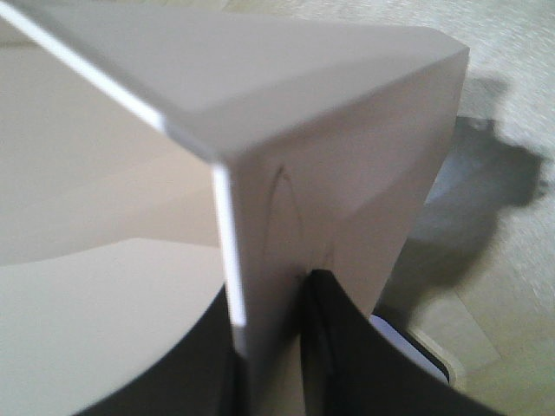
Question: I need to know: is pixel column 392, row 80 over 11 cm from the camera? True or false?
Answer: True

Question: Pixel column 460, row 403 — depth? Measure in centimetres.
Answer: The distance from the camera to pixel column 460, row 403 is 6 cm.

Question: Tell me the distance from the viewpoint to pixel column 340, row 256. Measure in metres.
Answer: The estimated depth of pixel column 340, row 256 from the camera is 0.14 m.

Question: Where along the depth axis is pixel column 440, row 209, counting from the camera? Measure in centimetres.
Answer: The camera is separated from pixel column 440, row 209 by 71 cm.

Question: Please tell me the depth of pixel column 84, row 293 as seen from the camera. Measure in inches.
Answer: Along the camera's viewing axis, pixel column 84, row 293 is 12 in out.

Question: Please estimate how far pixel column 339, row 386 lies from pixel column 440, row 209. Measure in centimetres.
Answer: The actual distance between pixel column 339, row 386 and pixel column 440, row 209 is close to 68 cm.

